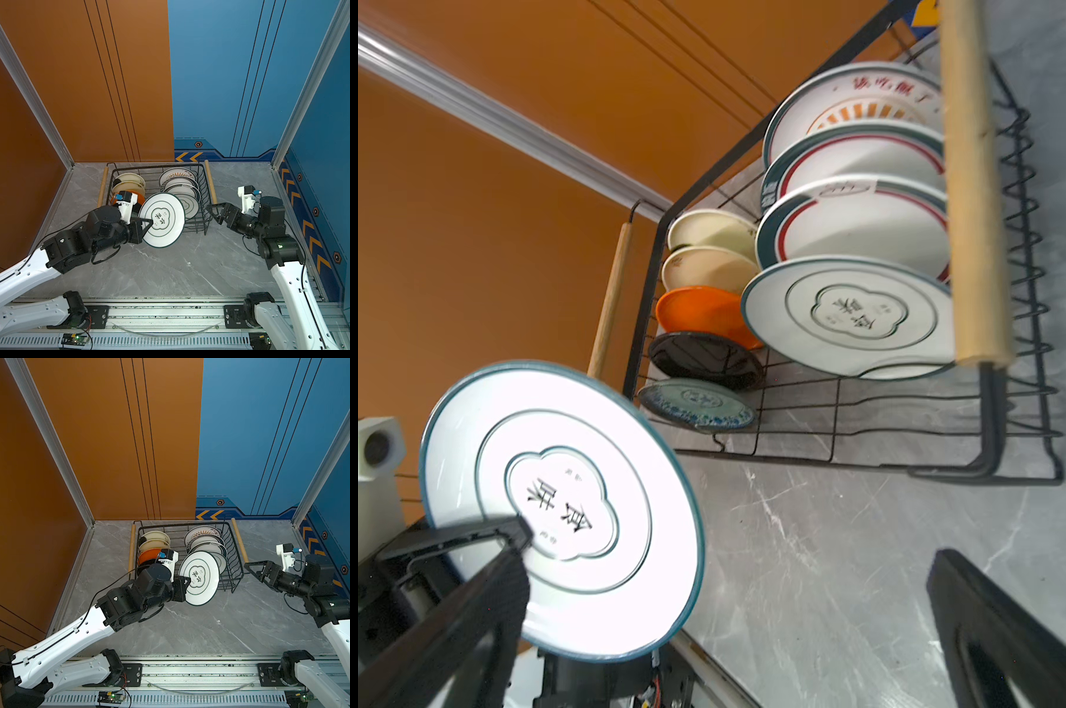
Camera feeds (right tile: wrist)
**Question:** What lateral correction lines the TCP up with the white plate at (559, 510)? Write numbers in words.
**Answer:** left by ten centimetres

**Question:** What's the camera's distance to the white plate at (559, 510)? Write numbers in words.
**Answer:** twenty-three centimetres

**Question:** How far is the dish rack at (855, 460) from my fingertips? Write numbers in words.
**Answer:** thirty-two centimetres

